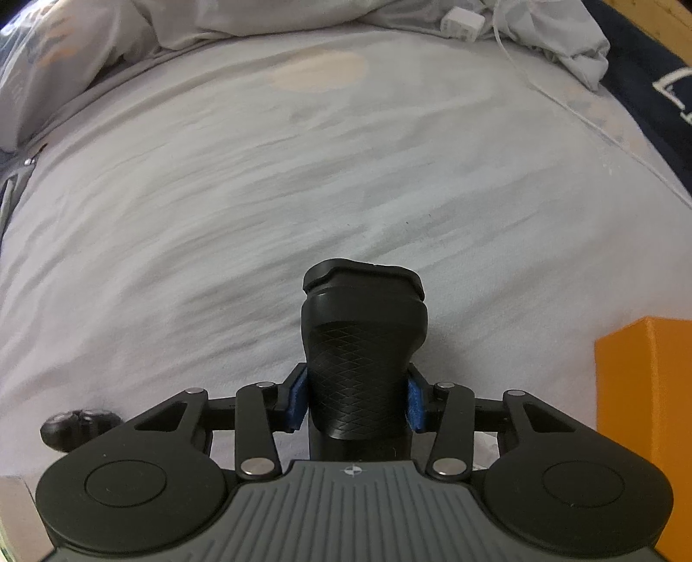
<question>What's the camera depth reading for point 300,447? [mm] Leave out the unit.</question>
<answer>130</answer>
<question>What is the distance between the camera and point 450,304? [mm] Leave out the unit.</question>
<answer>157</answer>
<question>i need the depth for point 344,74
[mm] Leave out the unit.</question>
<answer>238</answer>
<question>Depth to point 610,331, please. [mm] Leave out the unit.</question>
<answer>149</answer>
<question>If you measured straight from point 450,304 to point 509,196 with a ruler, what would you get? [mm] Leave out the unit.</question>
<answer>90</answer>
